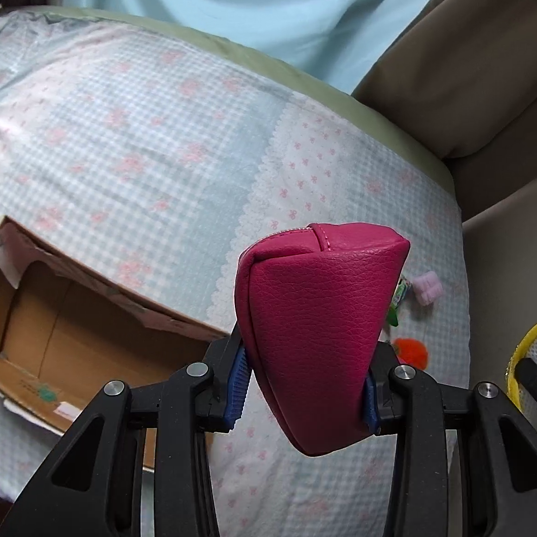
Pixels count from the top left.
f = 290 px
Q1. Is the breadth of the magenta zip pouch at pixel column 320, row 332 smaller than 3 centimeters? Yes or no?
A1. No

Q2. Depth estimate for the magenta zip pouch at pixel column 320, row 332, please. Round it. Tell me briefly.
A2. Depth: 8 centimeters.

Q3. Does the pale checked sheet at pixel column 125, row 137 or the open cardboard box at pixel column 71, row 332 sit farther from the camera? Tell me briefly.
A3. The pale checked sheet is further.

